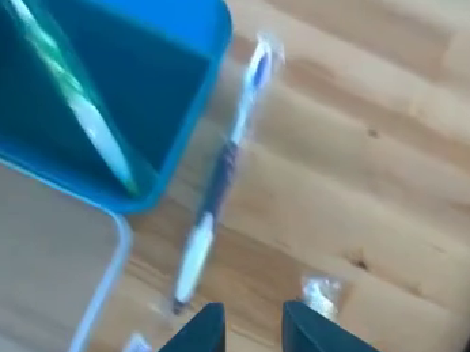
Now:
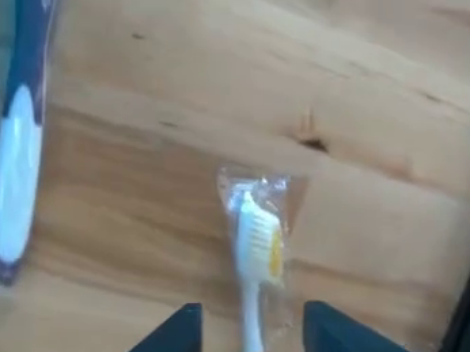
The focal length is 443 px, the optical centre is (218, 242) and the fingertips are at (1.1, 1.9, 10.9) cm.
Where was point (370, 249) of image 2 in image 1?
[389, 334]
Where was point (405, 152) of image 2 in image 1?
[417, 278]
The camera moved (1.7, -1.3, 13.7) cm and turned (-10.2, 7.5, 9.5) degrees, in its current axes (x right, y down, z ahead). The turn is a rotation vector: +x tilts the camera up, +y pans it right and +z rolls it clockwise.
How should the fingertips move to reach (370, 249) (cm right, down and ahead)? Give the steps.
In image 1: (389, 334)
Lens distortion: small
With the camera's turn undone = (389, 334) rotated by (10.2, -7.5, -9.5) degrees = (329, 229)
Disparity in x = 329 - 370 = -41 px
Pixels from centre = 329 - 218 = 111 px
Depth = (focal length · move right - pixels from centre · move ahead) / disparity = (443 · 1.7 - 111 · 13.7) / (-41) = (753.1 - 1520.7) / (-41) = -767.6 / (-41) = 18.7 cm
Right of the camera = (x - centre x) · depth / focal length = (370 - 218) · 18.7 / 443 = 6.4 cm
Down from the camera = (y - centre y) · depth / focal length = (249 - 242) · 18.7 / 443 = 0.3 cm
From the fingertips = (right, down, depth) - fingertips = (6.4, 0.3, 18.7) - (1.1, 1.9, 10.9) = (5.3, -1.6, 7.8) cm
Between the fingers? no
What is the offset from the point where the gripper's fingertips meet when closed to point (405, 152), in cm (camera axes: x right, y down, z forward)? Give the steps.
In image 1: (417, 278)
Lens distortion: small
With the camera's turn undone = (417, 278) rotated by (10.2, -7.5, -9.5) degrees = (349, 172)
Disparity in x = 349 - 405 = -56 px
Pixels from centre = 349 - 218 = 131 px
Depth = (focal length · move right - pixels from centre · move ahead) / disparity = (443 · 1.7 - 131 · 13.7) / (-56) = (753.1 - 1794.7) / (-56) = -1041.6 / (-56) = 18.6 cm
Right of the camera = (x - centre x) · depth / focal length = (405 - 218) · 18.6 / 443 = 7.9 cm
Down from the camera = (y - centre y) · depth / focal length = (152 - 242) · 18.6 / 443 = -3.8 cm
From the fingertips = (right, down, depth) - fingertips = (7.9, -3.8, 18.6) - (1.1, 1.9, 10.9) = (6.8, -5.7, 7.7) cm
Between the fingers? no
